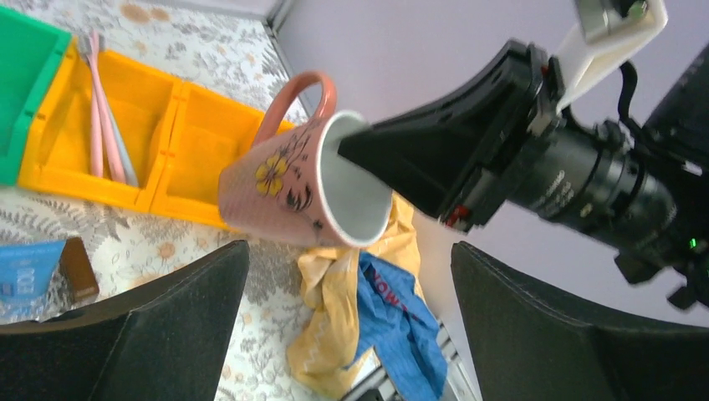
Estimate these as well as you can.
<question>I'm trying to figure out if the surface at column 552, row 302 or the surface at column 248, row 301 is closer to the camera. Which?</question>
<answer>The surface at column 552, row 302</answer>
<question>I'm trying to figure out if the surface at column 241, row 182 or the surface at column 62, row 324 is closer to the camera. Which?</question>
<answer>The surface at column 62, row 324</answer>
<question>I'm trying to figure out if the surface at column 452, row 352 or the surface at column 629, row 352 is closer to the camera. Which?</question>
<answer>The surface at column 629, row 352</answer>
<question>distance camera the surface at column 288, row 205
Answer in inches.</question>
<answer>8.0 in</answer>
